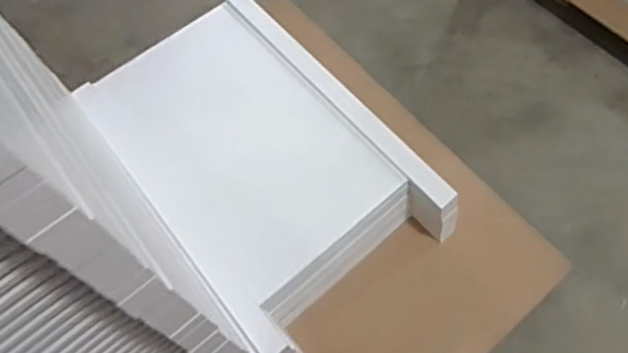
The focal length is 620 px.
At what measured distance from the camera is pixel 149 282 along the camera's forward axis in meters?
0.721

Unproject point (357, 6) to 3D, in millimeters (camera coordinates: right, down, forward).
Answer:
(138, -533, 1901)

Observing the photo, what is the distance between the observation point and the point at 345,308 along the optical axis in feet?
4.438

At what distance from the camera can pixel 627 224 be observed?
139.7 centimetres

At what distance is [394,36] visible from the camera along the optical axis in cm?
182.9

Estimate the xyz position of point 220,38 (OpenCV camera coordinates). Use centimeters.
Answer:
(-20.5, -31.7, 143.8)

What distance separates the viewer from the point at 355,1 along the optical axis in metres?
1.915

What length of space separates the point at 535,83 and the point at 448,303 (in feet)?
2.373

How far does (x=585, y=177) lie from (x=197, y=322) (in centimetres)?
105.7

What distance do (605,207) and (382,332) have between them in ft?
2.018

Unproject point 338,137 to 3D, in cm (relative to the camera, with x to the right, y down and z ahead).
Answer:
(5.6, -8.7, 133.6)

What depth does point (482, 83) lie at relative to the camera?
1714 mm

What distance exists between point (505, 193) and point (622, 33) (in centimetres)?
59.5

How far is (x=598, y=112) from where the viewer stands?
157.1cm

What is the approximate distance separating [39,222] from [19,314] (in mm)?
291

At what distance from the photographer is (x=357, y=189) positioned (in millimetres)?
1292

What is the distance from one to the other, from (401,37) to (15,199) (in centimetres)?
145.7

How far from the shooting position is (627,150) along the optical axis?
1488 mm
